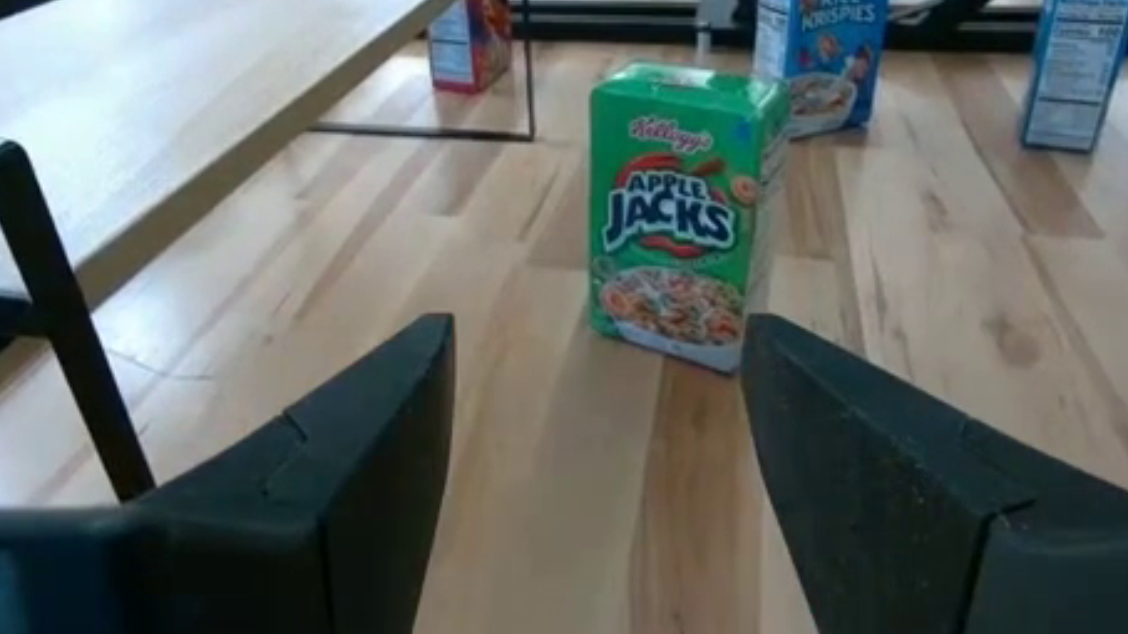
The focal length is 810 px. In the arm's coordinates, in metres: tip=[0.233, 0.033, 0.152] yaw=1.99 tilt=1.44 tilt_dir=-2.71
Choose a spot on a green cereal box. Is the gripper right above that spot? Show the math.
Green cereal box: pixel (689, 123)
Going straight down, the gripper lands: below the picture
Error right in the picture ≈ 0.043 m
Error up in the picture ≈ 0.199 m
Picture right, in the arm's axes = (cos(yaw), sin(yaw)) = (cos(1.99), sin(1.99)) = (-0.407, 0.913)
Picture up, in the arm's axes = (-sin(yaw), cos(yaw)) = (-0.913, -0.407)
Move = error right × picture right + error up × picture up = 0.043 × (-0.407, 0.913) + 0.199 × (-0.913, -0.407) = (-0.199, -0.042) m
Target = tip + move = (0.233, 0.033) + (-0.199, -0.042) = (0.034, -0.009) m
Length of the move = √((-0.199)² + (-0.042)²) = 0.203 m
Lined up (within 0.02 m)? 0.203 ≥ 0.02, so no
